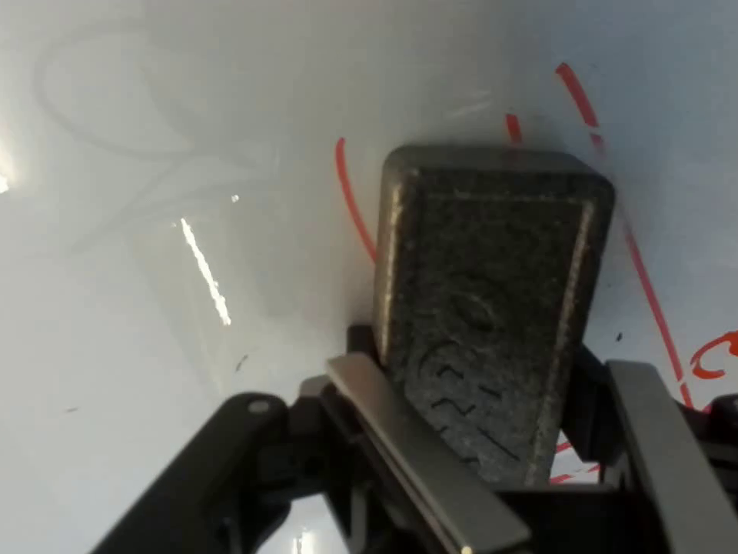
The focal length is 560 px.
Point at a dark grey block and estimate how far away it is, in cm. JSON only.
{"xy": [493, 254], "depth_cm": 13.2}
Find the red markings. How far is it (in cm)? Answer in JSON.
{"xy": [657, 311], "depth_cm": 17.3}
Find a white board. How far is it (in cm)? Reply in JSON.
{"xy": [92, 324], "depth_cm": 15.6}
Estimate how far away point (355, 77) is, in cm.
13.7
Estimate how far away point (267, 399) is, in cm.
11.2
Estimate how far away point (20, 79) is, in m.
0.128
